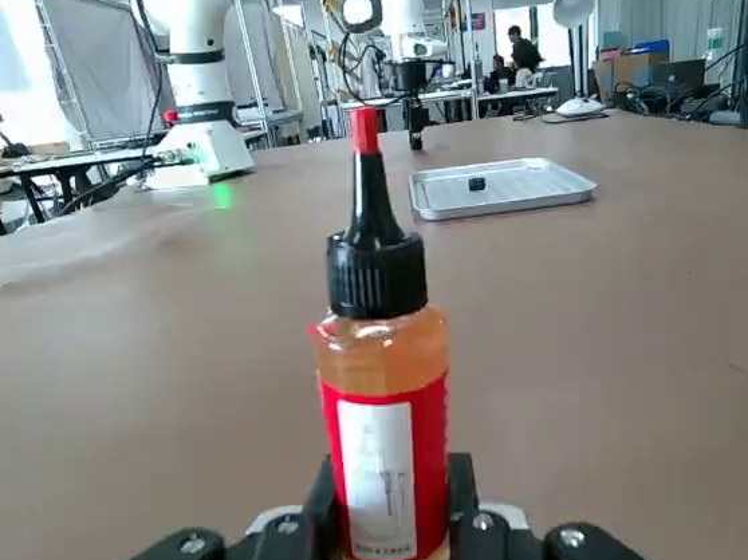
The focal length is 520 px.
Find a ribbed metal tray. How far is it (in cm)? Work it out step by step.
Position in the image: (523, 184)
Endpoints: (410, 198), (583, 177)
Size in pixels = √((583 − 410)² + (198 − 177)²) = 174 px
Physical size ≈ 20.4 cm
Distance = focal length × physical size ÷ size in pixels = 520 × 20.4 ÷ 174 = 61.0 cm
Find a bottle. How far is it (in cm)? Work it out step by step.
Position in the image: (380, 343)
Endpoints: (317, 363), (446, 357)
Size in pixels = √((446 − 317)² + (363 − 357)²) = 129 px
Physical size ≈ 2.9 cm
Distance = focal length × physical size ÷ size in pixels = 520 × 2.9 ÷ 129 = 11.7 cm
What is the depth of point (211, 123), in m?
1.045
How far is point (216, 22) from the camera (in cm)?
100.9
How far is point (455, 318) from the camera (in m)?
0.321
